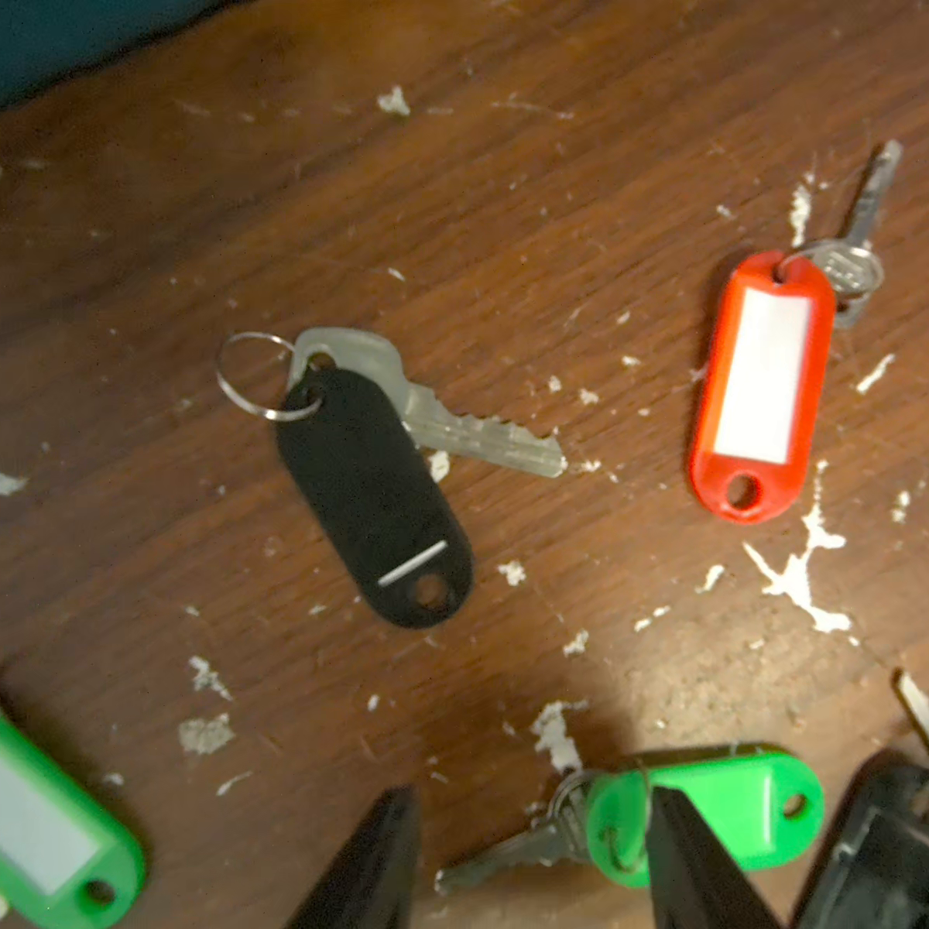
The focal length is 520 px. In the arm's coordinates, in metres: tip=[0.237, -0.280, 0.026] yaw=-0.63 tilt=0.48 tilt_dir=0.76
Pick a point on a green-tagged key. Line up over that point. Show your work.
Green-tagged key: pixel (727, 795)
Where the gripper would land: (518, 772)
Gap right in the image ≈ 0.042 m
Gap up in the image ≈ -0.004 m
Image right, in the arm's axes = (cos(yaw), sin(yaw)) = (cos(-0.63), sin(-0.63)) = (0.808, -0.589)
Image up, in the arm's axes = (-sin(yaw), cos(yaw)) = (0.589, 0.808)
Move = gap right * image right + gap up * image up = 0.042 * (0.808, -0.589) + (-0.004) * (0.589, 0.808) = (0.032, -0.028) m
New position = tip + move = (0.237, -0.280) + (0.032, -0.028) = (0.269, -0.308) m
Length of the move = sqrt(0.032^2 + (-0.028)^2) = 0.043 m
Lined up already (within 0.02 m)? 0.043 >= 0.02, so no
